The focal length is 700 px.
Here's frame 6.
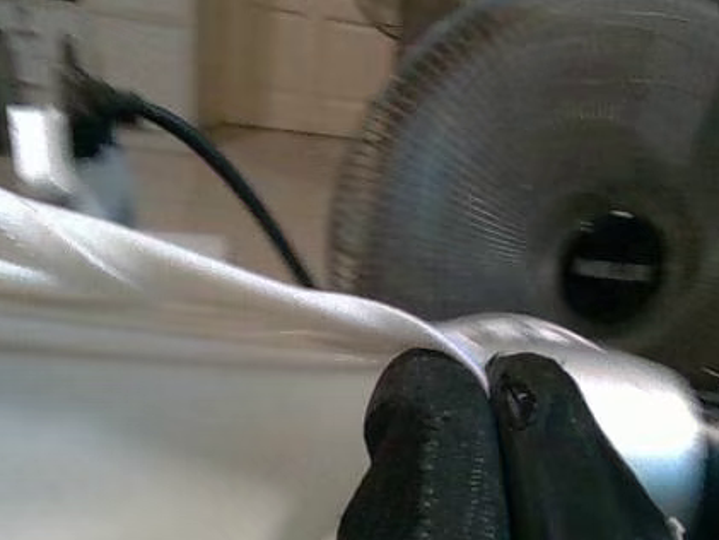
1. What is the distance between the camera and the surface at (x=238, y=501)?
Roughly 4.3 inches from the viewpoint.
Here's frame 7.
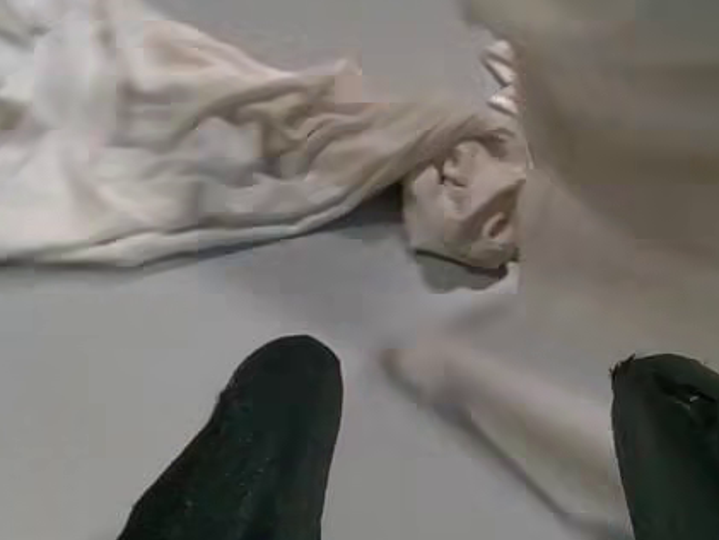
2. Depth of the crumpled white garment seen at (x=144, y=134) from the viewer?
14.3 inches, roughly.
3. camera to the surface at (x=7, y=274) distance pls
Depth: 11.6 inches.
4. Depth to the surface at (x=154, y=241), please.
About 12.0 inches from the camera.
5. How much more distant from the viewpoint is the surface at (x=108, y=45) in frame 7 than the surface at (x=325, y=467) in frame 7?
The surface at (x=108, y=45) in frame 7 is farther by 13.8 inches.
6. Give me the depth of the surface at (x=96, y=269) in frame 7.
Looks like 11.9 inches.
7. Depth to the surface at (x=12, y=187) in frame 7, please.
Depth: 12.6 inches.
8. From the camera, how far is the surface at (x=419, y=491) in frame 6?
I'd say 2.4 inches.
